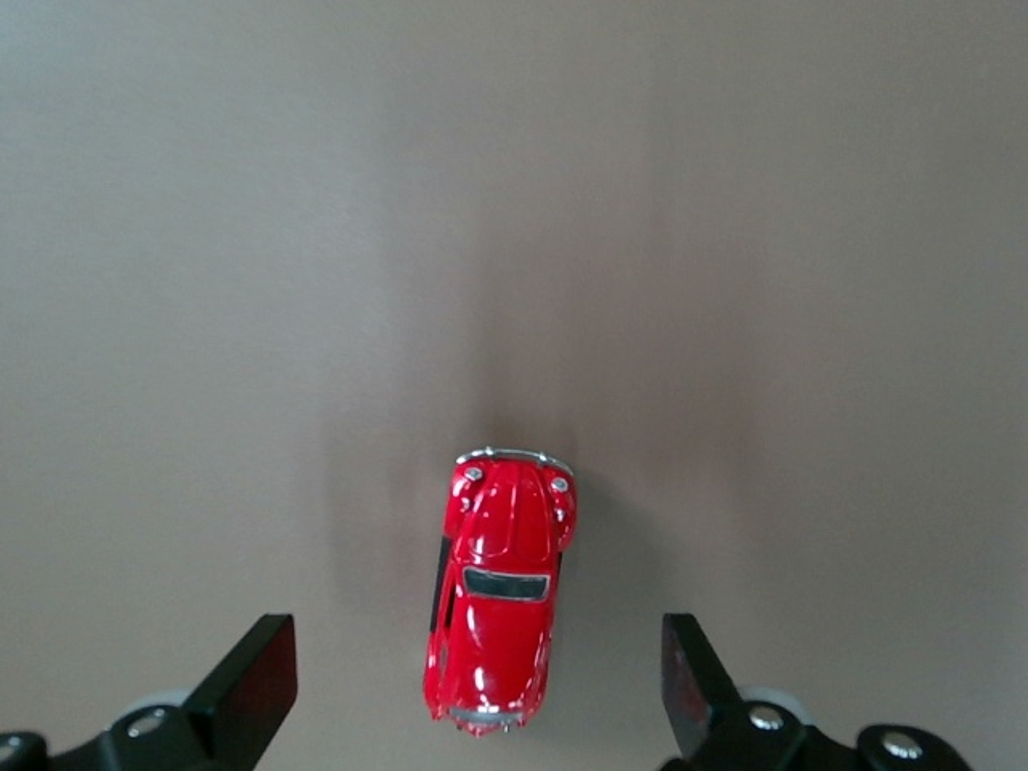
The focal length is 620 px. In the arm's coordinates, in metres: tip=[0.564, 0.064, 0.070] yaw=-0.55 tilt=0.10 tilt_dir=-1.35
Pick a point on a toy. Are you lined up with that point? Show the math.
Toy: at (500, 593)
Going straight down, the gripper lands at: (478, 568)
Error right in the image ≈ 0.006 m
Error up in the image ≈ -0.008 m
Image right, in the arm's axes = (cos(yaw), sin(yaw)) = (cos(-0.55), sin(-0.55)) = (0.853, -0.523)
Image up, in the arm's axes = (-sin(yaw), cos(yaw)) = (0.523, 0.853)
Move = error right × image right + error up × image up = 0.006 × (0.853, -0.523) + (-0.008) × (0.523, 0.853) = (0.001, -0.010) m
Goal = tip + move = (0.564, 0.064) + (0.001, -0.010) = (0.565, 0.054) m
Distance to move = √(0.001² + (-0.010)²) = 0.010 m
Lined up (within 0.02 m)? 0.010 < 0.02, so yes
